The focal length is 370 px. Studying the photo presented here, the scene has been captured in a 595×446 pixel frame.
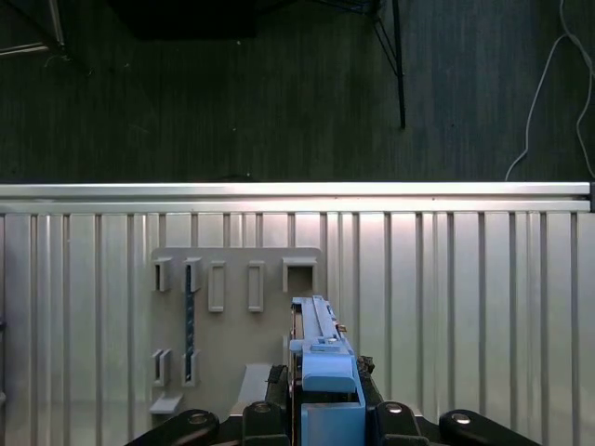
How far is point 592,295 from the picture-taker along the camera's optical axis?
461 mm

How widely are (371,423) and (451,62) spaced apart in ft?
4.680

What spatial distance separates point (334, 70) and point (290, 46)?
0.170 m

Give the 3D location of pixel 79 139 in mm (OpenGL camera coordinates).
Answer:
(-740, 302, -1247)

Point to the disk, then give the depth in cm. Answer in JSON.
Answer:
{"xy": [318, 357], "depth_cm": 13.9}

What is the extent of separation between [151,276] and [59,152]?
1090 mm

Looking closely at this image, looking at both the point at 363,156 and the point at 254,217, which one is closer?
the point at 254,217

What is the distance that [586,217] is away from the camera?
18.19 inches

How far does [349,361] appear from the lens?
135 mm

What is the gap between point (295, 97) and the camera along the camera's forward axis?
126.1cm

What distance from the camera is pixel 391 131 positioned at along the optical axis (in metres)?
1.269

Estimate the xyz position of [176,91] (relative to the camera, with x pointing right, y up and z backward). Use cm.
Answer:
(-41.0, 46.7, -125.2)

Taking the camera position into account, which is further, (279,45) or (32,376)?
(279,45)

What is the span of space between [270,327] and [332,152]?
916 mm

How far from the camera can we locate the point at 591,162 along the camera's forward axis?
1.289 m

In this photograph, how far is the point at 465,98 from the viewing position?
4.198ft

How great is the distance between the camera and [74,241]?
1.467 feet
